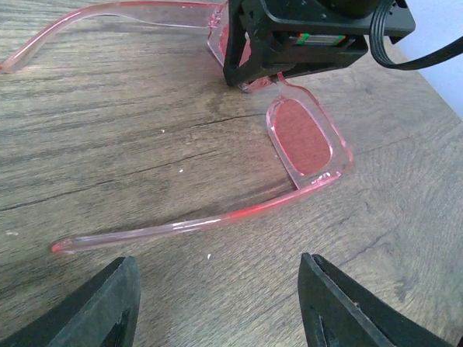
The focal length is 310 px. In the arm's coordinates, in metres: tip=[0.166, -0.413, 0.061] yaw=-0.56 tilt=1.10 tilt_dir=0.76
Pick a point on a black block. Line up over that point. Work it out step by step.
Black block: pixel (308, 22)
Going straight down, the gripper lands at: (167, 302)
Gap right in the picture ≈ 0.023 m
Gap up in the picture ≈ 0.097 m
Picture right, in the arm's axes = (cos(yaw), sin(yaw)) = (cos(-0.56), sin(-0.56)) = (0.847, -0.531)
Picture up, in the arm's axes = (-sin(yaw), cos(yaw)) = (0.531, 0.847)
Move = gap right × picture right + gap up × picture up = 0.023 × (0.847, -0.531) + 0.097 × (0.531, 0.847) = (0.071, 0.070) m
Goal = tip + move = (0.166, -0.413) + (0.071, 0.070) = (0.237, -0.343) m
Length of the move = √(0.071² + 0.070²) = 0.100 m
Lined up before the move (within 0.02 m)? 0.100 ≥ 0.02, so no
